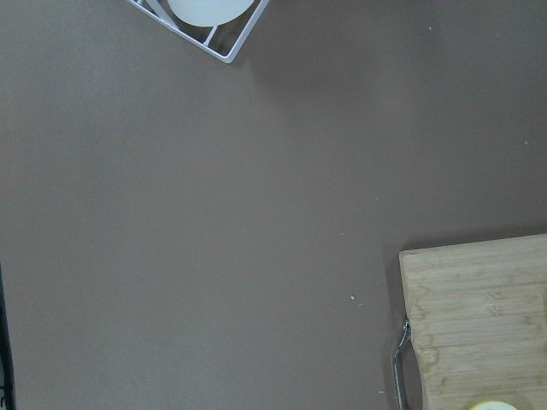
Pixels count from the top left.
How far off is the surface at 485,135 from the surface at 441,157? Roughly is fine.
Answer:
about 0.04 meters
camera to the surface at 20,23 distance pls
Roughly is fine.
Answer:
about 0.40 meters
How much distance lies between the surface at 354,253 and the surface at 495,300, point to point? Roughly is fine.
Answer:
about 0.12 meters
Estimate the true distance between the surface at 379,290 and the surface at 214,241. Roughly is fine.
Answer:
about 0.16 meters
